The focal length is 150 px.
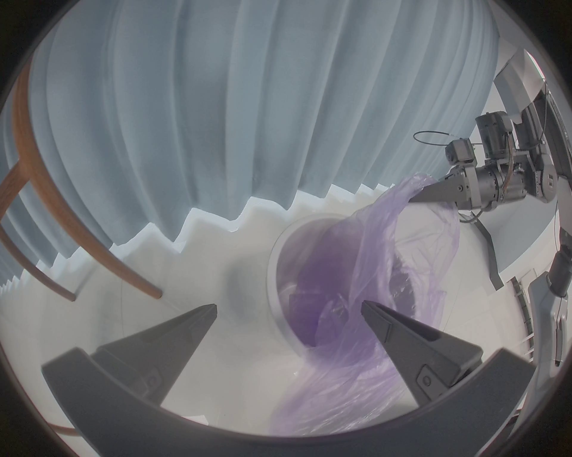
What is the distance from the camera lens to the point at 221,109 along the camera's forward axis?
0.796 feet

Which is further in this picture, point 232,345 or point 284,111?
point 284,111

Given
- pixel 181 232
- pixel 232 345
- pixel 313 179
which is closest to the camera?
pixel 232 345

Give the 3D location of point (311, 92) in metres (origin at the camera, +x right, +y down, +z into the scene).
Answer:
(0.060, -0.308, 0.277)

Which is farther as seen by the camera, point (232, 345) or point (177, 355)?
point (232, 345)

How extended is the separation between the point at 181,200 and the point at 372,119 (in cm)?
70.4

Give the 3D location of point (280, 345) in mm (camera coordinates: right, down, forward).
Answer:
(-11, 276, 310)

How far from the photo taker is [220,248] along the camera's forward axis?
1.415ft

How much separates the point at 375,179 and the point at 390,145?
0.205 metres

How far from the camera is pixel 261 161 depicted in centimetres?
44.4

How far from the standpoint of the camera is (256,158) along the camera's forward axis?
43.9 cm

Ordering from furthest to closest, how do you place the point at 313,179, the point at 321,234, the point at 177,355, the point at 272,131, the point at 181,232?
the point at 313,179 → the point at 181,232 → the point at 272,131 → the point at 321,234 → the point at 177,355

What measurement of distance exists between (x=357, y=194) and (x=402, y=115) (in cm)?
44.1

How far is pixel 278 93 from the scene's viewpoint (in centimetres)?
29.6

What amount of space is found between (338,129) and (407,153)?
623 millimetres

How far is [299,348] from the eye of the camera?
4.65 inches

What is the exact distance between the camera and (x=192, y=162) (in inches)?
13.77

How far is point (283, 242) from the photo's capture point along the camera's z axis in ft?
0.638

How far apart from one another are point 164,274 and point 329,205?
2.141ft

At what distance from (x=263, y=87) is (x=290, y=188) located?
0.298 m

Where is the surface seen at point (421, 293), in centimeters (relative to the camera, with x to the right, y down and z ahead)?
(19.7, 9.3, 16.7)

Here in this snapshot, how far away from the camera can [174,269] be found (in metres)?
0.361
